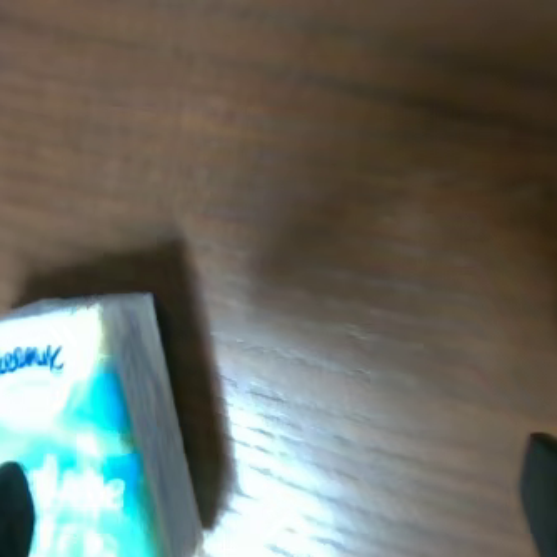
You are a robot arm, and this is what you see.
Query: Describe the move, relative to the hand, that would put the fingertips at the tissue pack at column 54, row 369.
Result: Go 1.9in to the left, 0.1in up and 1.5in forward.
